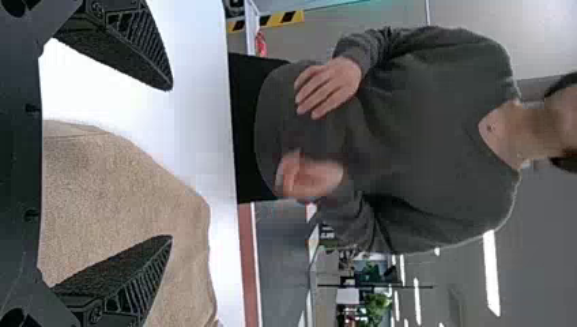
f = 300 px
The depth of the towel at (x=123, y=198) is 29.7 centimetres.
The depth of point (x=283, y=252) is 434.1 centimetres.
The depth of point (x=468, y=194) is 65.7 centimetres.
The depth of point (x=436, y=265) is 605.5 centimetres.
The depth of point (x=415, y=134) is 66.2 centimetres.
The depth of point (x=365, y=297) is 1151.6 centimetres.
